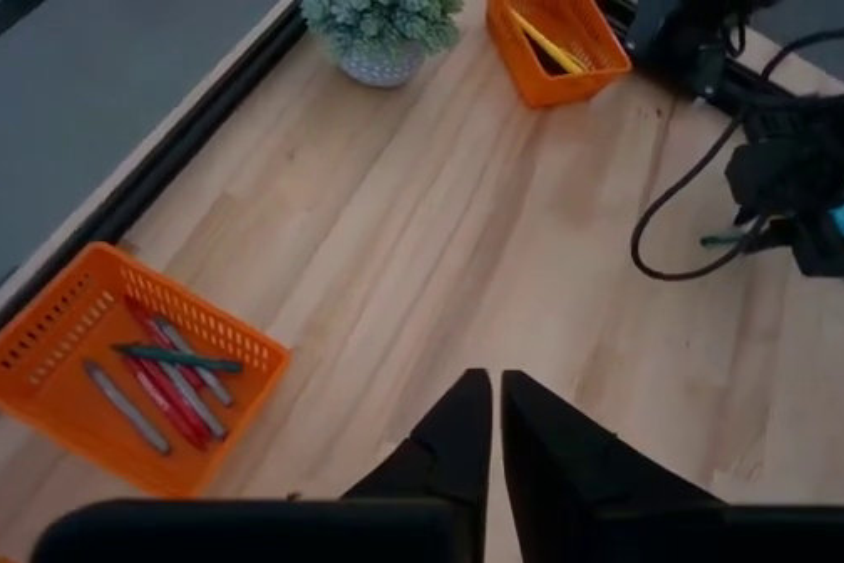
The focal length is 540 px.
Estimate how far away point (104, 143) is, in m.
1.297
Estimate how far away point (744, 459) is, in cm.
49.0
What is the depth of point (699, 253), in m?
0.571
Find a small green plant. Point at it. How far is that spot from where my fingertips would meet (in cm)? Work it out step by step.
Where the fingertips would meet: pixel (504, 401), depth ≈ 11.0 cm
Small green plant: pixel (370, 27), depth ≈ 45.2 cm
Forward = object depth - fingertip depth = 45.2 - 11.0 = 34.2 cm
Right of the fingertips ≈ -7.9 cm
Down from the fingertips ≈ -25.3 cm
Distance = √(forward² + right² + down²) = √(34.2² + (-7.9)² + (-25.3)²) = 43.3 cm
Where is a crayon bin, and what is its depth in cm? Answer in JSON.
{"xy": [24, 374], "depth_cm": 34.7}
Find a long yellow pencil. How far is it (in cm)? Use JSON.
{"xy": [560, 56], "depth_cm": 59.6}
